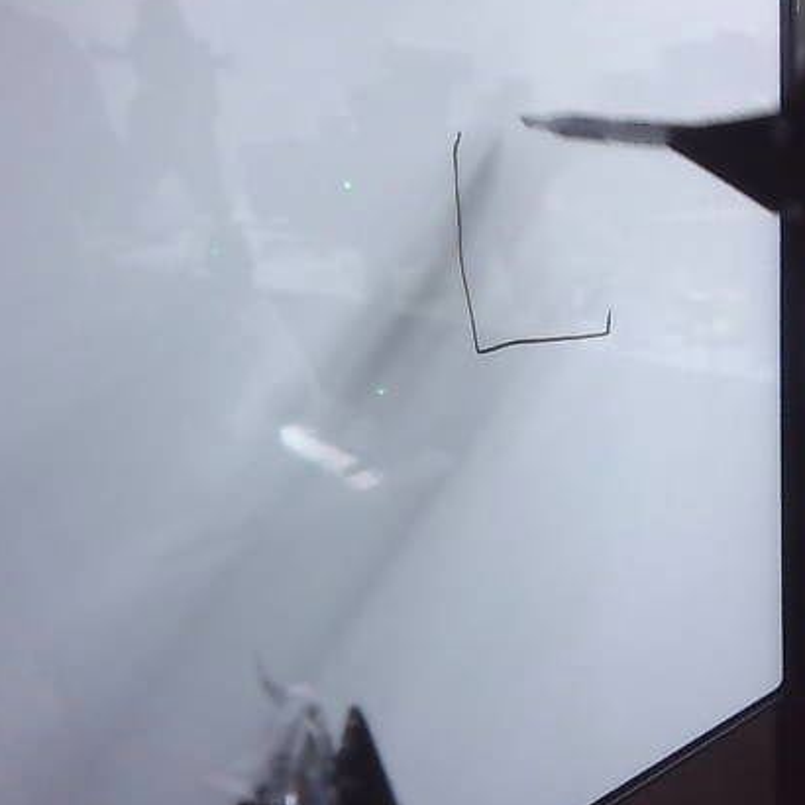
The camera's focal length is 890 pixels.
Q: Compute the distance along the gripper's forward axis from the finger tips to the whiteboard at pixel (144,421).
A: ~32 centimeters
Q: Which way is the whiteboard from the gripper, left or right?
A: left
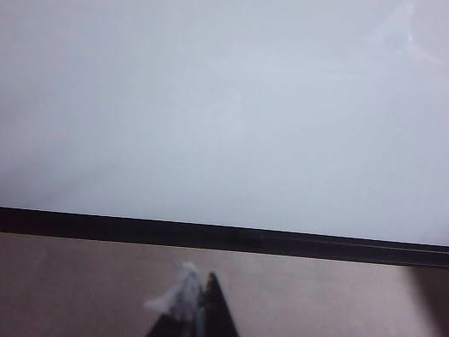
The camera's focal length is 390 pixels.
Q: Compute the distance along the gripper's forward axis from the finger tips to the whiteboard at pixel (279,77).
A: ~31 centimeters
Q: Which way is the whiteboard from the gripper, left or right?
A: right
